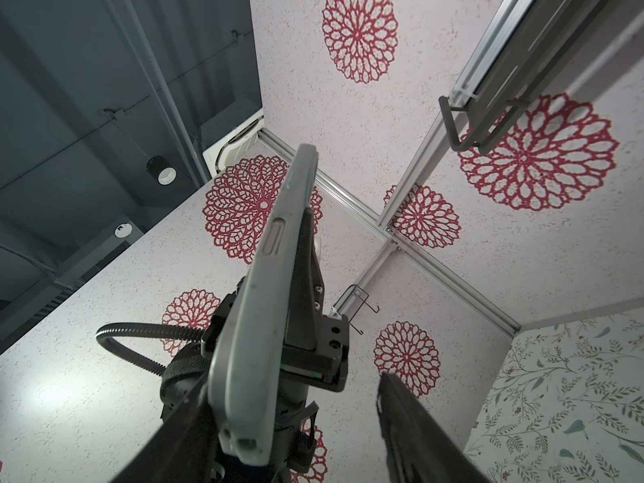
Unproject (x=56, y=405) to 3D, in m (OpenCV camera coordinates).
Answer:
(-0.624, 0.360, 0.594)

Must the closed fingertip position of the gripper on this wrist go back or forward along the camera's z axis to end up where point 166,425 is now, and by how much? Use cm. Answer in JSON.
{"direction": "back", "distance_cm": 2.9}

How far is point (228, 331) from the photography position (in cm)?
7.5

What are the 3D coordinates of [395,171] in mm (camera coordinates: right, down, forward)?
(180, -163, 683)

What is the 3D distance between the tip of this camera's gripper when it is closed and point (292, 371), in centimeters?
8.8

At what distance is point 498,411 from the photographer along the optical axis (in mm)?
585

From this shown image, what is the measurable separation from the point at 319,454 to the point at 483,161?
67.6 cm

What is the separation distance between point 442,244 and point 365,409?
438 millimetres

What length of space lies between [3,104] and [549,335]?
123.94 inches

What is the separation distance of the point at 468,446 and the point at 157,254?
87.9 centimetres

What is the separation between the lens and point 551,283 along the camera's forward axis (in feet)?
2.00

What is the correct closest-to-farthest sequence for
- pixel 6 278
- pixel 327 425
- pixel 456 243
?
pixel 327 425 < pixel 456 243 < pixel 6 278

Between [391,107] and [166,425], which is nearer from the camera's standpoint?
[166,425]

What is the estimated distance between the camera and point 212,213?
2.726 feet

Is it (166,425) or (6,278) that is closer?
(166,425)

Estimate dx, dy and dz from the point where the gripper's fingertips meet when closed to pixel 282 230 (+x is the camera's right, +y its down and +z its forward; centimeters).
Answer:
(-0.7, -5.2, 1.0)

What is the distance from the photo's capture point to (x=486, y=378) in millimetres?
727

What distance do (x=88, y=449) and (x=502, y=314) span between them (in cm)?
104.7

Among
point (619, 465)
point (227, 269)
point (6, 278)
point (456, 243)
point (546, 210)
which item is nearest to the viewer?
point (619, 465)

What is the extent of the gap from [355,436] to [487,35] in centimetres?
75.1

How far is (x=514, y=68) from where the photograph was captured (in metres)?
0.36

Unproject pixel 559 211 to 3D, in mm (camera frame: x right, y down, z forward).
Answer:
(414, -49, 507)

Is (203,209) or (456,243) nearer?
(456,243)

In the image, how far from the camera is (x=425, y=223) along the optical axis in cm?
74.3

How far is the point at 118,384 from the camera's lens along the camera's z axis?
2.050 feet

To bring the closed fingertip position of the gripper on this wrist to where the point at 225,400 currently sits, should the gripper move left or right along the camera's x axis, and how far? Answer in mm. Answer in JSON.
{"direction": "left", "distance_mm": 17}

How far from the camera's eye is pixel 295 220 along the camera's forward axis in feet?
0.37
